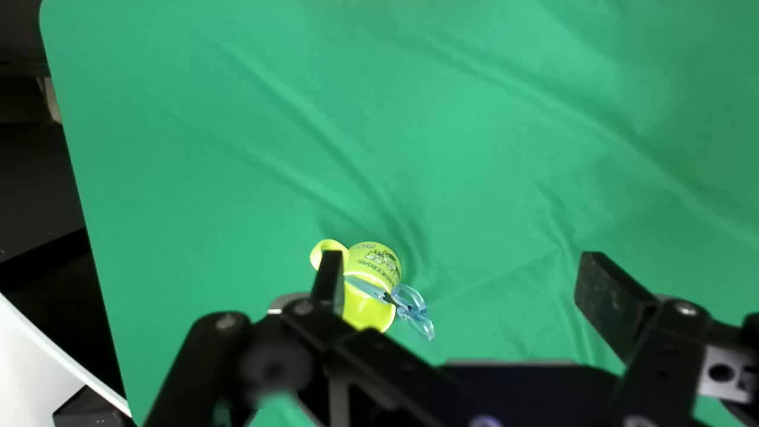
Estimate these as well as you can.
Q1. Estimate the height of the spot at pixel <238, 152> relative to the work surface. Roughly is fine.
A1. 0.00 m

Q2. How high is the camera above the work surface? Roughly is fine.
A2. 0.52 m

